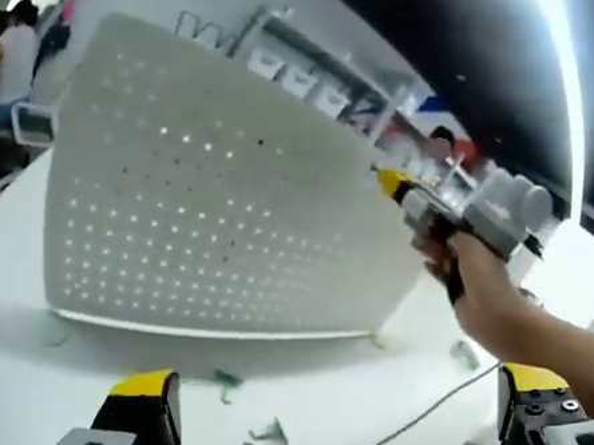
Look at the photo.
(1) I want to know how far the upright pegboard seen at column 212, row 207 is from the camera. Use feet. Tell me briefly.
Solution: About 1.1 ft.
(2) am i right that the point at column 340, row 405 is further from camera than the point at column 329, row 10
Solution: No.
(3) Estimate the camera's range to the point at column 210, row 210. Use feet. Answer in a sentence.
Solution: I'd estimate 1.1 ft.
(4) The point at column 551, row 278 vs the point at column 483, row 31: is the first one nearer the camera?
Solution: No.
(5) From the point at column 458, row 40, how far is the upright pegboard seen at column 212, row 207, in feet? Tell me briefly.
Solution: Looks like 10.2 ft.
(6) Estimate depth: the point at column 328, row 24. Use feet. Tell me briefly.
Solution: 8.0 ft.
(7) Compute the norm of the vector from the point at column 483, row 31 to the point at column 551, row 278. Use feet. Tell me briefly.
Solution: Around 13.9 ft, point to point.
